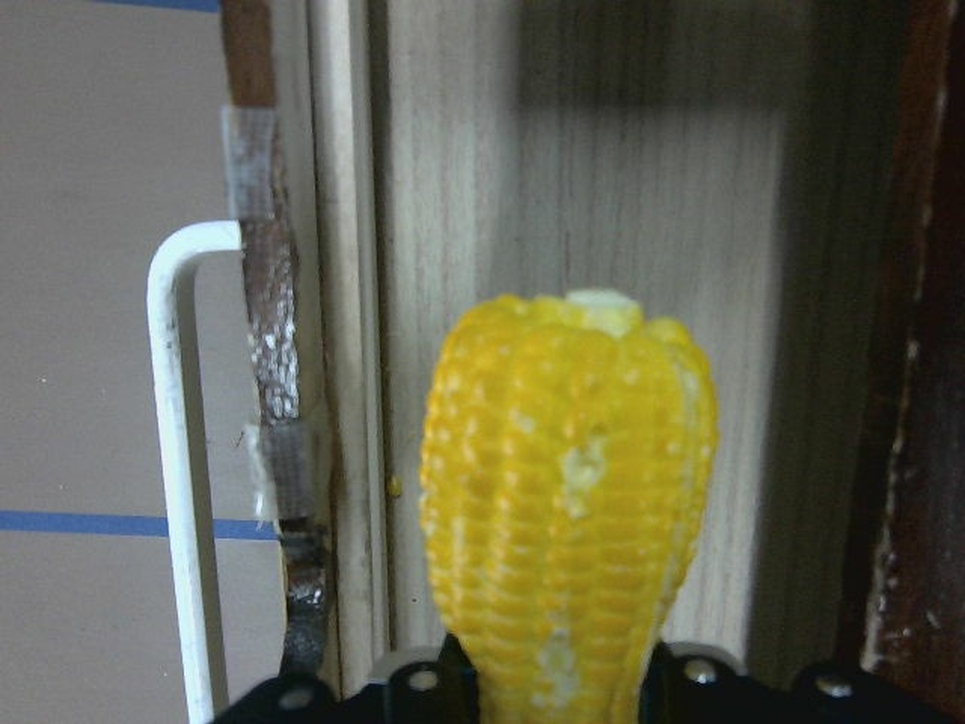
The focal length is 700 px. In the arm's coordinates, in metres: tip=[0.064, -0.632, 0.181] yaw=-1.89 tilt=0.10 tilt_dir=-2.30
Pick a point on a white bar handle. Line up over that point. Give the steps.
White bar handle: pixel (175, 263)
Going straight down, the gripper lands at: (540, 615)
Gap right in the image ≈ -0.084 m
Gap up in the image ≈ 0.082 m
Image right, in the arm's axes = (cos(yaw), sin(yaw)) = (cos(-1.89), sin(-1.89)) = (-0.314, -0.949)
Image up, in the arm's axes = (-sin(yaw), cos(yaw)) = (0.949, -0.314)
Move = gap right × image right + gap up × image up = -0.084 × (-0.314, -0.949) + 0.082 × (0.949, -0.314) = (0.104, 0.054) m
Target = tip + move = (0.064, -0.632) + (0.104, 0.054) = (0.168, -0.578) m
Distance to move = √(0.104² + 0.054²) = 0.117 m
Already lined up (within 0.02 m)? 0.117 ≥ 0.02, so no
